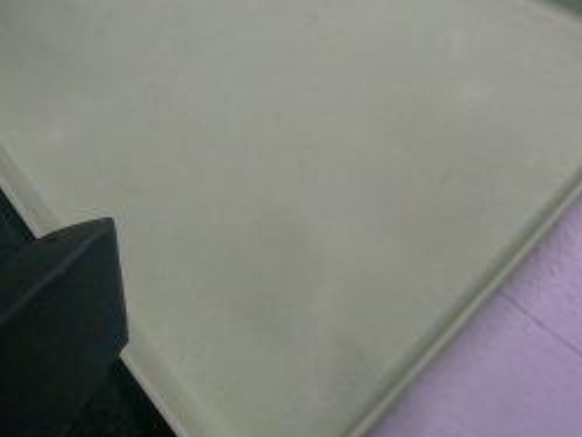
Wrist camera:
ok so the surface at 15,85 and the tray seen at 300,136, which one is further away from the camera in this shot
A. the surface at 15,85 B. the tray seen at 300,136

A

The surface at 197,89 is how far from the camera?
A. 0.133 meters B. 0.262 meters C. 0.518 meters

B

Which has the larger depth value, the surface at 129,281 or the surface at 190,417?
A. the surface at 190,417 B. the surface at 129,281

B

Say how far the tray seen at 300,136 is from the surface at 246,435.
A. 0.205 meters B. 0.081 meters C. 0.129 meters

C

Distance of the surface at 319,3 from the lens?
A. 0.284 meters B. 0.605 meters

A

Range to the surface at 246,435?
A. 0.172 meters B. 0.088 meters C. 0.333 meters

A

